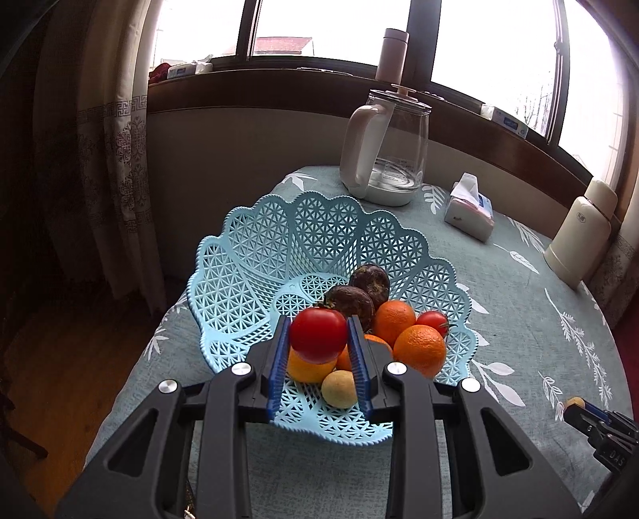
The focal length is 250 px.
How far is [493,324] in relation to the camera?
8.78 inches

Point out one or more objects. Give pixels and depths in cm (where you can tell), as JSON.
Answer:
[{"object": "light blue lattice basket", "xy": [255, 259], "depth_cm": 20.6}, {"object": "small tomato", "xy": [433, 321]}, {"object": "cream thermos", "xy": [579, 239]}, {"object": "pale yellow fruit", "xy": [339, 388], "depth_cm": 12.8}, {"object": "red tomato", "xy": [318, 333], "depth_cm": 10.7}, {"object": "glass kettle", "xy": [385, 151]}]

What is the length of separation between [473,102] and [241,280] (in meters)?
0.767

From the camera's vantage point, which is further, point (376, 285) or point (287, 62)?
point (287, 62)

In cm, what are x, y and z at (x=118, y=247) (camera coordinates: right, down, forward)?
(-83.4, -5.8, 77.9)

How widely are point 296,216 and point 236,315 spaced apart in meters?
0.113

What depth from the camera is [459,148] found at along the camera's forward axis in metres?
0.505

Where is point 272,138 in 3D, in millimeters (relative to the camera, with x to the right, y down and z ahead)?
(-120, -332, 595)

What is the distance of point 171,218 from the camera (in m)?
0.815

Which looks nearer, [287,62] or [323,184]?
[323,184]

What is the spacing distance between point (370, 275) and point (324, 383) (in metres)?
0.103

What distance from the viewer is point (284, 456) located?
4.44 inches

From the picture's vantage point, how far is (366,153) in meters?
0.344

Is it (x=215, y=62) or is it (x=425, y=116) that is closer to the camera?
(x=425, y=116)

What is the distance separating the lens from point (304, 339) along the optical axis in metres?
0.108

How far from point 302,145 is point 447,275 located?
1.722 feet

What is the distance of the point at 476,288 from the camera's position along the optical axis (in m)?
0.264

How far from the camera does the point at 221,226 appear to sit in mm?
792
